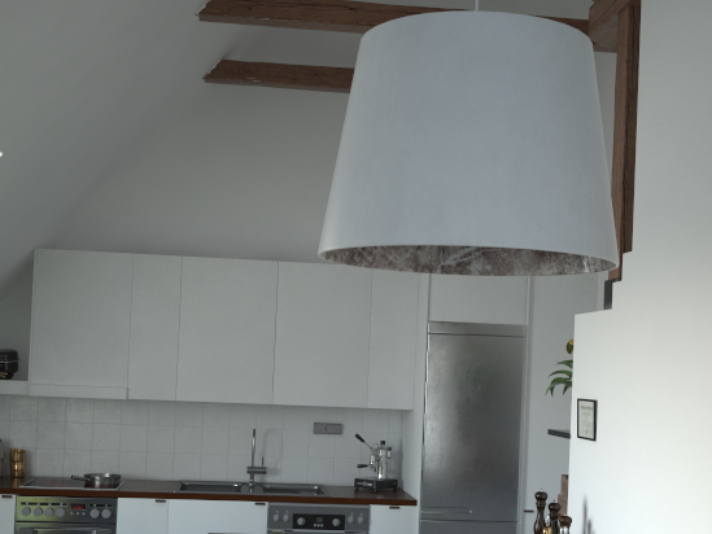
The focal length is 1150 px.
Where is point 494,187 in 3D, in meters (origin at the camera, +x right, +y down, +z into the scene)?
(0.29, -0.16, 2.38)

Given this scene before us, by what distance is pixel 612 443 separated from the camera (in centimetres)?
478

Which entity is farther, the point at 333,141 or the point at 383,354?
the point at 333,141

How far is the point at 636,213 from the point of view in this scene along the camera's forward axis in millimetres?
4691

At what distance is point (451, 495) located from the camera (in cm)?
695

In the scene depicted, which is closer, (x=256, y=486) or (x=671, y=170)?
(x=671, y=170)

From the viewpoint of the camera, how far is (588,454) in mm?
5104

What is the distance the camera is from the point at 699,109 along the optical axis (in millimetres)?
4107

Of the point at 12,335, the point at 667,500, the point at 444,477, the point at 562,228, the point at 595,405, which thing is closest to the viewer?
the point at 562,228

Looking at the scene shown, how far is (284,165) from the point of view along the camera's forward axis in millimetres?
7800

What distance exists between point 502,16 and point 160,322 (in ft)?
16.4

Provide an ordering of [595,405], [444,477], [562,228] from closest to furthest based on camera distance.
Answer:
[562,228]
[595,405]
[444,477]

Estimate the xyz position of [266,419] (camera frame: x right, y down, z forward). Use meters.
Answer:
(-0.60, 1.02, 7.64)

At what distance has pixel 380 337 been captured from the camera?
7.30m

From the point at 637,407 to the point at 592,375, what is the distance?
612 mm

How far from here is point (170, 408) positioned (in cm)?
757

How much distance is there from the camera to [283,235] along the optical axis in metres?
7.76

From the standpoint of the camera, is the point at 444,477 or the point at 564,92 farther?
the point at 444,477

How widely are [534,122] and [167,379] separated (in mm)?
5052

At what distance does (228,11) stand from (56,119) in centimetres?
115

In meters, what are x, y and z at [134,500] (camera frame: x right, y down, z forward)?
(-1.32, 1.39, 6.77)

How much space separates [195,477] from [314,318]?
1.37 meters

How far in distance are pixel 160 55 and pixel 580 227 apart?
4080 mm
